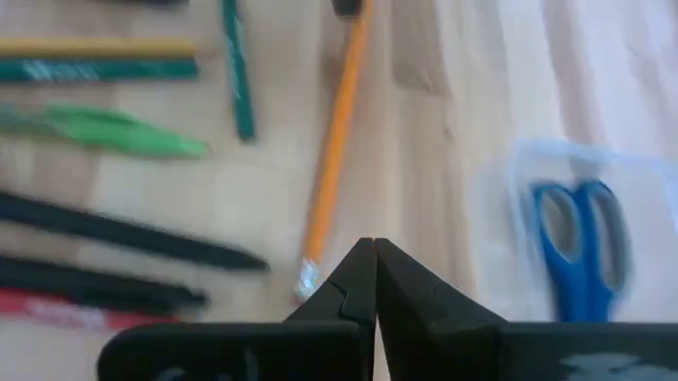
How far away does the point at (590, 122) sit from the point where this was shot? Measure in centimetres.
25.8cm.

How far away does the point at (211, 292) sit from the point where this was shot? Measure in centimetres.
14.0cm.

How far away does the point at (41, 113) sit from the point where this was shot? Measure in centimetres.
13.4cm.

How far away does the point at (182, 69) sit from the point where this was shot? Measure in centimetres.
15.8cm.

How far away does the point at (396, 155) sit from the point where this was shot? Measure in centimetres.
19.0cm.

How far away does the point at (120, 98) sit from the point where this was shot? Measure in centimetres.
14.9cm.

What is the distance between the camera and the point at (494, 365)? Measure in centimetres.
3.9cm.

